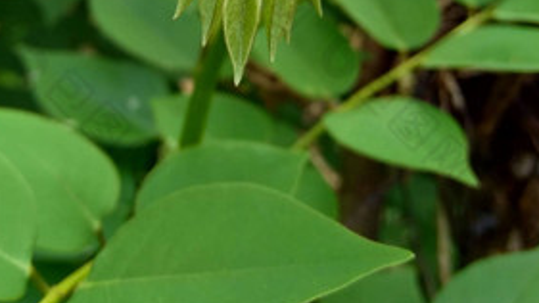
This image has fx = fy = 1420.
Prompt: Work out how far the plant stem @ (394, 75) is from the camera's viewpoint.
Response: 326 mm

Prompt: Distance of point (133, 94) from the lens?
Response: 374 mm

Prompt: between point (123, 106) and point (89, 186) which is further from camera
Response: Point (123, 106)

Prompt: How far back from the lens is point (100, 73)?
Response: 379 mm

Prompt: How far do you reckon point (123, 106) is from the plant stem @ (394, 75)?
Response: 78 mm

